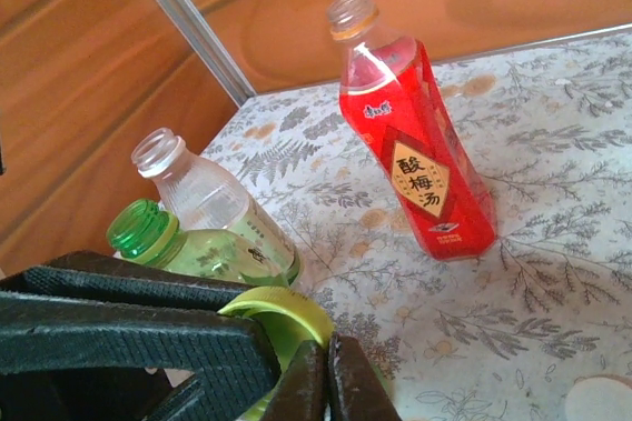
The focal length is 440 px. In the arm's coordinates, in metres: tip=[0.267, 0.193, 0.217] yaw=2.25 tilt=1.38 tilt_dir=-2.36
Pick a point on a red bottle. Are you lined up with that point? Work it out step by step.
Red bottle: pixel (411, 157)
Going straight down, the gripper lands at: (326, 359)
Offset right in the image ~ 0.019 m
Offset up in the image ~ 0.191 m
Image right, in the arm's axes = (cos(yaw), sin(yaw)) = (cos(2.25), sin(2.25)) = (-0.628, 0.778)
Image up, in the arm's axes = (-sin(yaw), cos(yaw)) = (-0.778, -0.628)
Move = offset right * image right + offset up * image up = 0.019 * (-0.628, 0.778) + 0.191 * (-0.778, -0.628) = (-0.161, -0.105) m
New position = tip + move = (0.267, 0.193) + (-0.161, -0.105) = (0.106, 0.088) m
Distance to move = sqrt((-0.161)**2 + (-0.105)**2) = 0.192 m
Lined up (within 0.02 m)? 0.192 >= 0.02, so no
